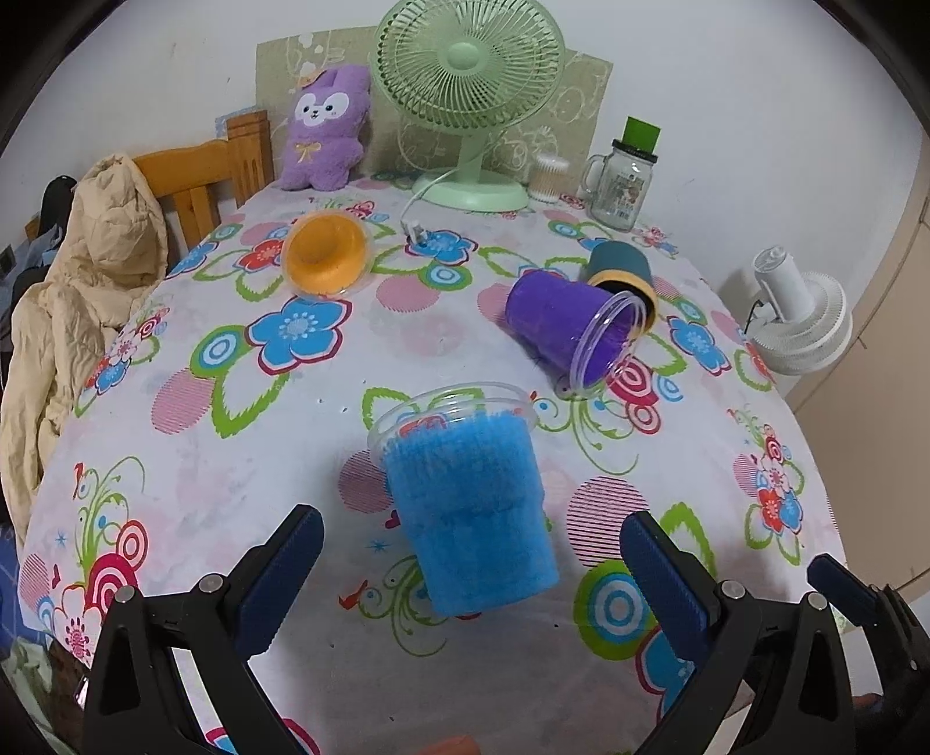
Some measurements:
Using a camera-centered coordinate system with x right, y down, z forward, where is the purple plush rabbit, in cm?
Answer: (-20.7, -38.7, 38.0)
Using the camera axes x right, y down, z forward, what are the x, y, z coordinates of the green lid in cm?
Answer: (24.6, -38.5, 35.4)
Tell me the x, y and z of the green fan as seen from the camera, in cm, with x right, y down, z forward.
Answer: (0.2, -33.6, 28.2)
